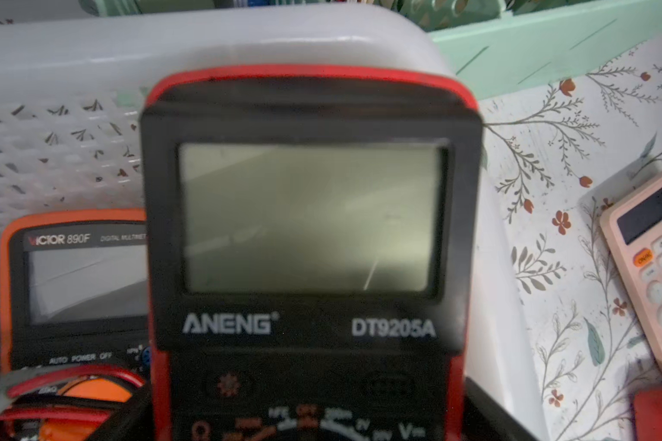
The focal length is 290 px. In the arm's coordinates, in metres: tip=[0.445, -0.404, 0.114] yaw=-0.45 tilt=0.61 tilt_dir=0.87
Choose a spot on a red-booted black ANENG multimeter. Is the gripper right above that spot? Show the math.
Red-booted black ANENG multimeter: pixel (310, 171)
Where the gripper would land: (280, 332)
Offset right in the image ≈ -0.005 m, after correcting for the viewing angle (in raw pixels, the point is right of the landing spot)
Offset up in the image ≈ 0.057 m
Image right, in the arm's axes = (cos(yaw), sin(yaw)) = (cos(-0.45), sin(-0.45)) = (0.900, -0.435)
Image up, in the arm's axes = (-sin(yaw), cos(yaw)) = (0.435, 0.900)
Move = offset right * image right + offset up * image up = -0.005 * (0.900, -0.435) + 0.057 * (0.435, 0.900) = (0.020, 0.053) m
Target = tip + move = (0.445, -0.404) + (0.020, 0.053) = (0.465, -0.351) m
Distance to move = sqrt(0.020^2 + 0.053^2) = 0.057 m
Lined up (within 0.02 m)? 0.057 >= 0.02, so no
